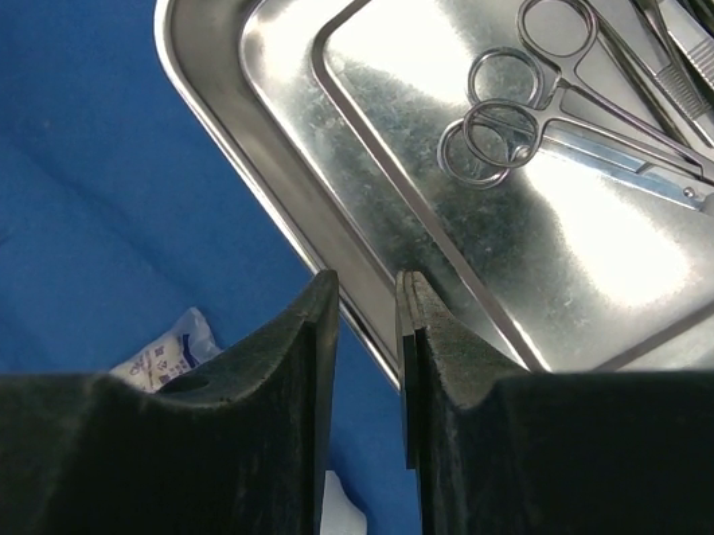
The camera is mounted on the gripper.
how far is the scissors at (703,186) off the gripper centerline, left or right? In cm, please.
Right by 11.8 cm
how much do we shift the wrist sideways to center the fingers on the shallow steel tray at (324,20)
In cm, please.
Left by 1.7 cm
Determine if the end effector, advanced 7 cm along its pointing direction, would still be short of the shallow steel tray. Return a boolean.
True
How much more forward travel do the fingers need to be level with the scissors at (703,186)? In cm, please.
4.3 cm
